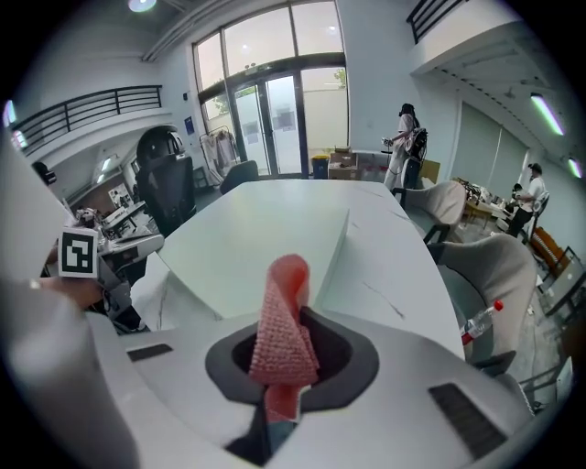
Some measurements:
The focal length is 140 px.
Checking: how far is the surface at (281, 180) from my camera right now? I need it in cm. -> 65.4 cm
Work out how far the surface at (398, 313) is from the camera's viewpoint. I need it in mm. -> 146 mm
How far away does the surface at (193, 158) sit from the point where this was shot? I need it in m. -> 3.076 m
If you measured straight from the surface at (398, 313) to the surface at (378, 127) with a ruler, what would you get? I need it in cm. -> 319.2 cm
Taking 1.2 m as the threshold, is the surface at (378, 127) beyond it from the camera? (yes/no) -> yes
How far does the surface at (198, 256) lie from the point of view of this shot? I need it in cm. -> 27.0 cm
